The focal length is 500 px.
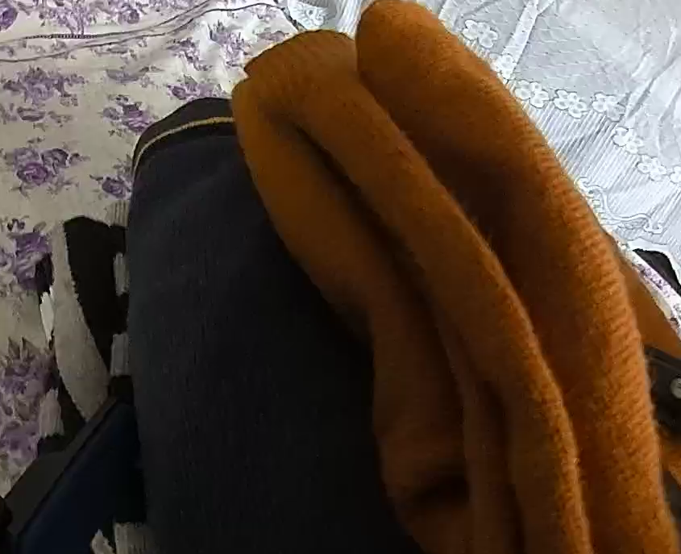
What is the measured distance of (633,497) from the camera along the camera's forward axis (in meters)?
0.06

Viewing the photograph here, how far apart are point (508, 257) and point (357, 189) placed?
0.03 metres

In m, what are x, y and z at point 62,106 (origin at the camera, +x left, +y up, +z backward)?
(0.213, 0.129, -0.319)

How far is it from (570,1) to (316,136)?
679 millimetres

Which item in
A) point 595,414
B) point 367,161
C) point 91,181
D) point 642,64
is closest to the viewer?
point 595,414

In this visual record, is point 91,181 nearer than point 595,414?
No

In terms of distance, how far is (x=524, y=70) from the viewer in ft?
2.11

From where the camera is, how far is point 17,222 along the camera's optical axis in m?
0.24

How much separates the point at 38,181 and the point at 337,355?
0.869ft

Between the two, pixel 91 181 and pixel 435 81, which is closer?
pixel 435 81

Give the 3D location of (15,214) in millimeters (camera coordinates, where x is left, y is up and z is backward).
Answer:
(186, 35, -239)

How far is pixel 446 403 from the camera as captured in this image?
0.08 metres

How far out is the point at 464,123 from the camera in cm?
7.7

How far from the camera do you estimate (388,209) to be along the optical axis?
8.1cm

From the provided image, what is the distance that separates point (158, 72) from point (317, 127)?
0.40m

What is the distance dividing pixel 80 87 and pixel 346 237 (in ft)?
1.21

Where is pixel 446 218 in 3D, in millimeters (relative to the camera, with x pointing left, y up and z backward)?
(-17, 9, -75)

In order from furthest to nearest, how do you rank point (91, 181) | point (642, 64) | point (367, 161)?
point (642, 64) → point (91, 181) → point (367, 161)

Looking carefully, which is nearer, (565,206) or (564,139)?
(565,206)

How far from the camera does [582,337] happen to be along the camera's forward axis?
6.6 cm

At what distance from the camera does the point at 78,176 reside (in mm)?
281

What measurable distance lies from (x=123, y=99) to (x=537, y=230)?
383 millimetres

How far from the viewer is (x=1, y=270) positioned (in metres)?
0.21
